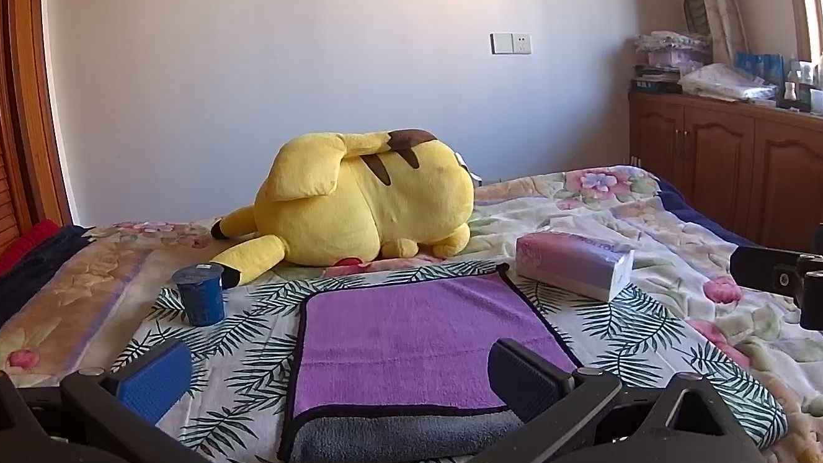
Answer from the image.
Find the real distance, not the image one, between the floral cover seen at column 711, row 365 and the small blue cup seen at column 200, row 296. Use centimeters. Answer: 59.0 centimeters.
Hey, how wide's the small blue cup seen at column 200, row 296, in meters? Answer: 0.052 meters.
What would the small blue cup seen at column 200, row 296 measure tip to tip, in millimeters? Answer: 78 millimeters.
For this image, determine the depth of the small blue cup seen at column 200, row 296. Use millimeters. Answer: 544 millimeters.
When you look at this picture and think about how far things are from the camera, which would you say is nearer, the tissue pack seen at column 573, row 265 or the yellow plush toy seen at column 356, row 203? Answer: The tissue pack.
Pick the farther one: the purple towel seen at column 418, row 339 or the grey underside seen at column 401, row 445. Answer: The purple towel.
